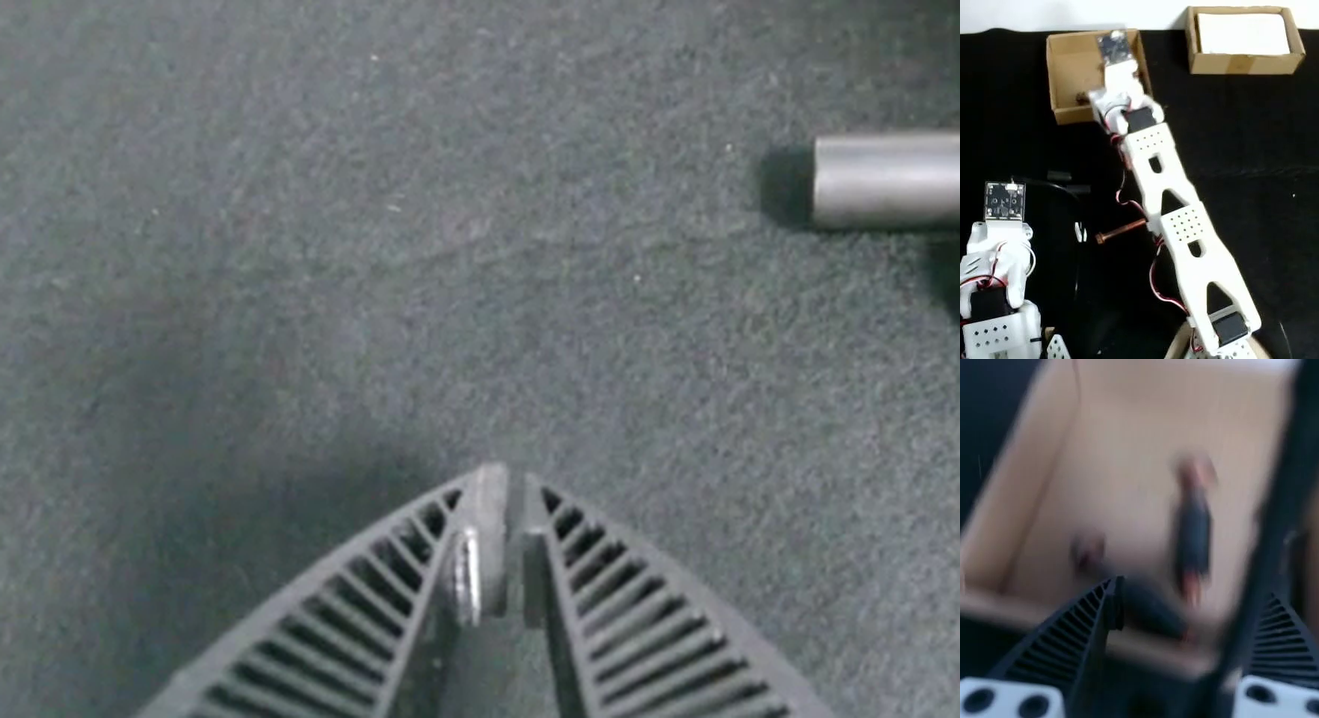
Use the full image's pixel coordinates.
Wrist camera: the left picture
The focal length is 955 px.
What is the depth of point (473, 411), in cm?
18.7
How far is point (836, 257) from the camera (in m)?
0.182
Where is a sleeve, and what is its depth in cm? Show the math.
Location: (914, 180)
Edges: (912, 132), (914, 226)
Size in pixels = sqrt((914 - 912)^2 + (226 - 132)^2) = 94 px
Physical size ≈ 1.7 cm
Depth = focal length * physical size / size in pixels = 955 * 1.7 / 94 = 17.3 cm
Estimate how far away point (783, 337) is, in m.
0.179
